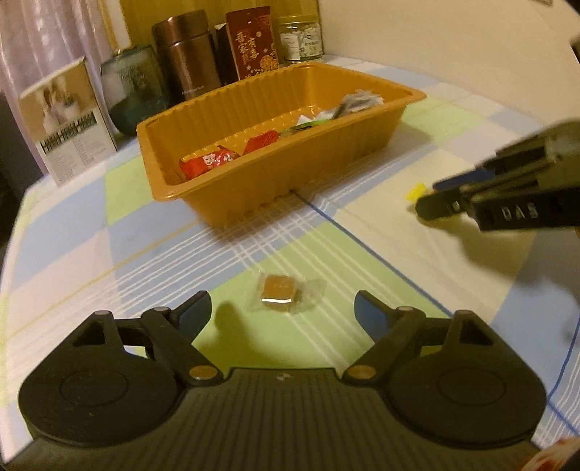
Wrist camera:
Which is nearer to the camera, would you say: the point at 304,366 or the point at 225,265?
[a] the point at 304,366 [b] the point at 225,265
[a] the point at 304,366
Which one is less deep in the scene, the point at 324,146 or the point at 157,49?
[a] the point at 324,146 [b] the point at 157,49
[a] the point at 324,146
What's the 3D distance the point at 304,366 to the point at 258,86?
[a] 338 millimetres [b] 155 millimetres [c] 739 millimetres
[a] 338 millimetres
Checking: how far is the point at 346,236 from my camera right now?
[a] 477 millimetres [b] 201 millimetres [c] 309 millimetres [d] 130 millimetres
[b] 201 millimetres
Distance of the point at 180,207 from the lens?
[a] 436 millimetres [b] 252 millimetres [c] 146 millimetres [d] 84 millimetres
[b] 252 millimetres
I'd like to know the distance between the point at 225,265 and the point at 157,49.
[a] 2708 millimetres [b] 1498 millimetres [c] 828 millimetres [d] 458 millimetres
[d] 458 millimetres
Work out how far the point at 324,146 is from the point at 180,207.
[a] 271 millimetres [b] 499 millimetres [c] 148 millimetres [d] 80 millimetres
[c] 148 millimetres
